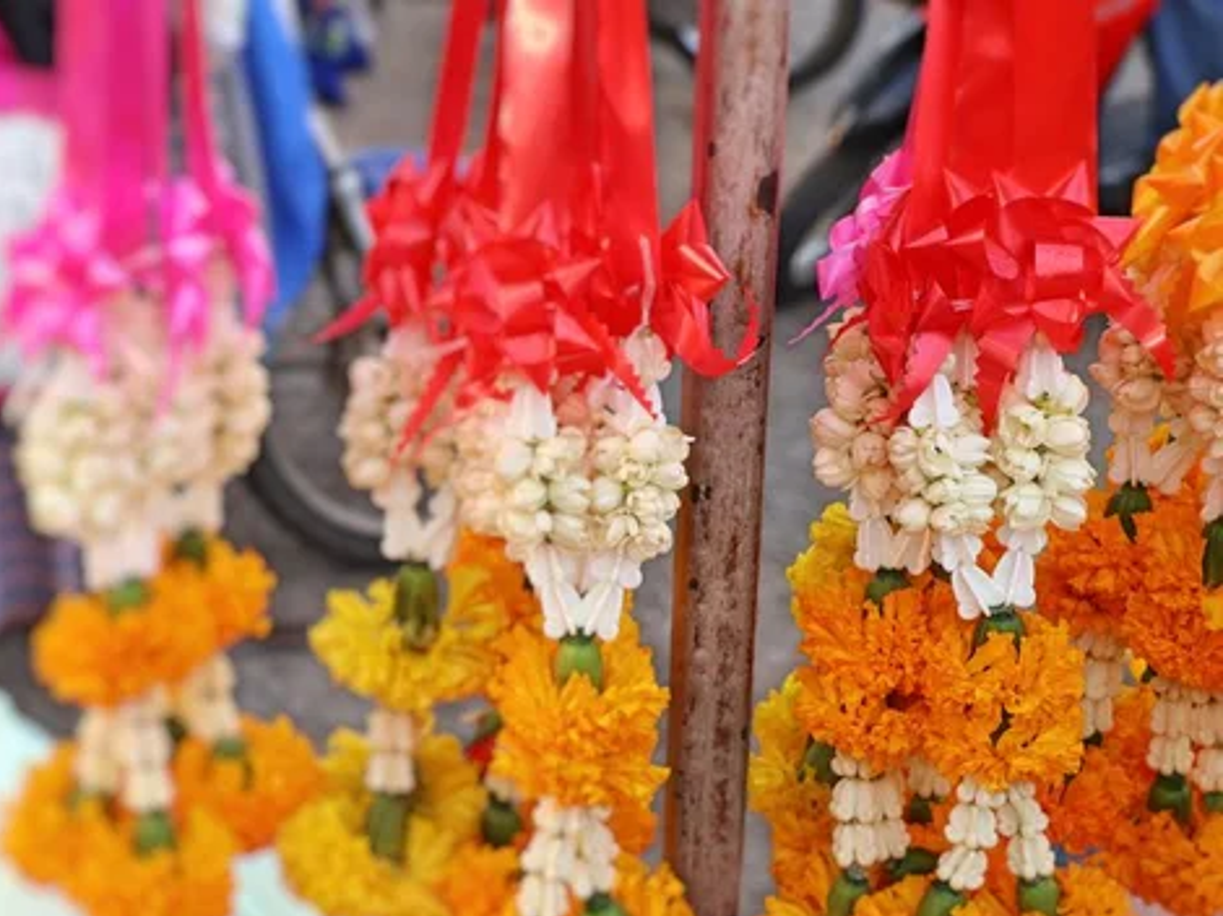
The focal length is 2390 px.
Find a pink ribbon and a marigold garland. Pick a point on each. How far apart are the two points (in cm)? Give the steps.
Pink ribbon: at (860, 235), depth ≈ 73.6 cm
Marigold garland: at (956, 735), depth ≈ 72.5 cm
Difference across the image ≈ 15.5 cm
Depth difference = 73.6 - 72.5 = 1.1 cm
Total distance = √(difference across the image² + depth difference²) = √(15.5² + 1.1²) = 15.5 cm
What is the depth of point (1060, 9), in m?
0.703
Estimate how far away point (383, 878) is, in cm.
75.9
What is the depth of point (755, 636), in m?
0.779
